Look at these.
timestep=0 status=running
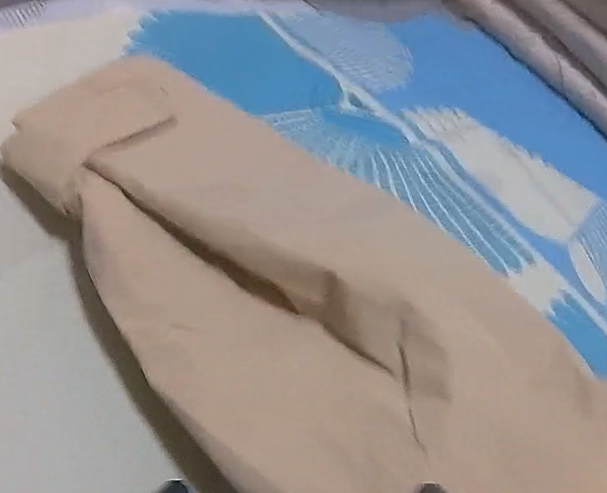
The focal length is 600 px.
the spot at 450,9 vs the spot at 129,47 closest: the spot at 129,47
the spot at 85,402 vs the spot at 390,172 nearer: the spot at 85,402
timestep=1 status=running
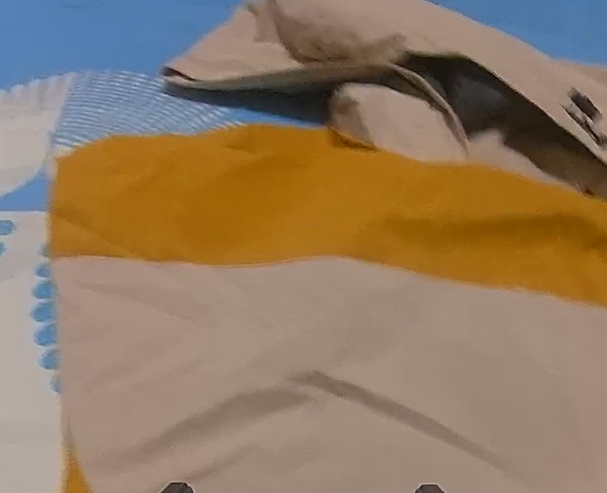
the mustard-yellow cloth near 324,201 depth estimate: 29 cm
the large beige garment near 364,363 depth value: 25 cm
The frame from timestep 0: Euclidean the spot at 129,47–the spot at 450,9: 50 cm
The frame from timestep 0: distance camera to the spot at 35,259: 20 cm
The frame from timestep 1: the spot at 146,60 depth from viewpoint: 45 cm
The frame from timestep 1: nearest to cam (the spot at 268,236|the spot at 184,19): the spot at 268,236
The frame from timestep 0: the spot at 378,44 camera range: 48 cm
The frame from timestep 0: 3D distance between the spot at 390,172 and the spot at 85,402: 22 cm
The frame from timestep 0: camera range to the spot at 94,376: 18 cm
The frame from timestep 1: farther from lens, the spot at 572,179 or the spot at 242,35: the spot at 242,35
